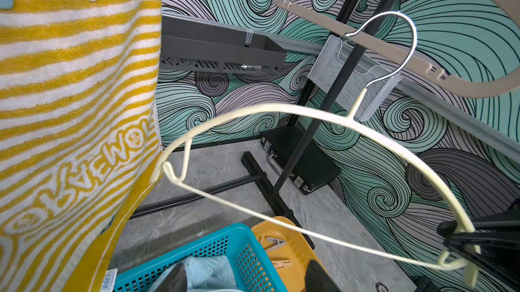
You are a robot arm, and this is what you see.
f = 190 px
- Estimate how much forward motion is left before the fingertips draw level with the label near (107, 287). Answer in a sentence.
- Along the tool axis, the label near (107, 287) sits beyond the tool tip by 12.9 centimetres.
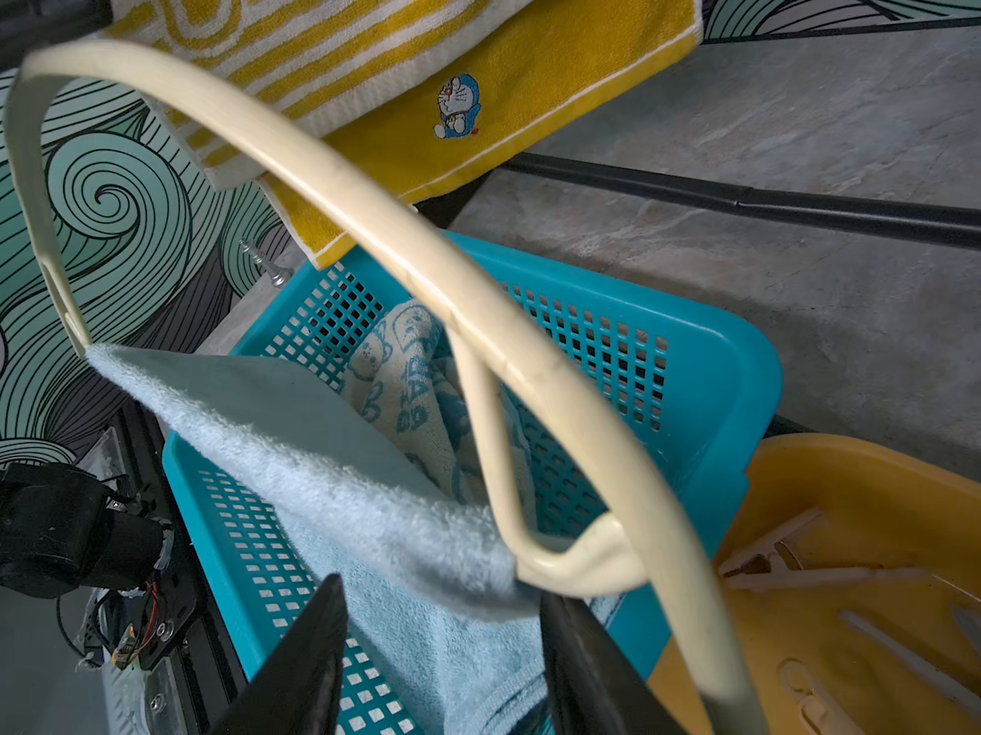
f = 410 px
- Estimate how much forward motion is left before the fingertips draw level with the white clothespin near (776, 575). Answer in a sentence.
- Along the tool axis, the white clothespin near (776, 575) sits beyond the tool tip by 8.0 centimetres.
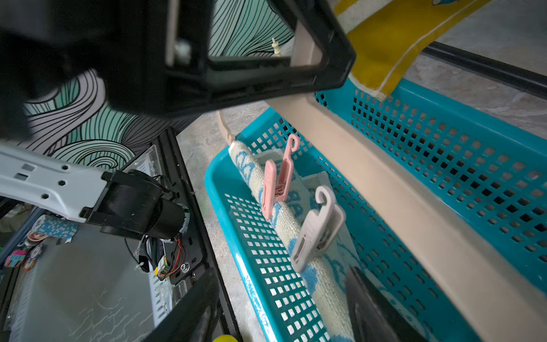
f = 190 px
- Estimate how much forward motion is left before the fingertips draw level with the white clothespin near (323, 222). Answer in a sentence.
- Along the tool axis, the white clothespin near (323, 222) sits beyond the tool tip by 2.4 centimetres.
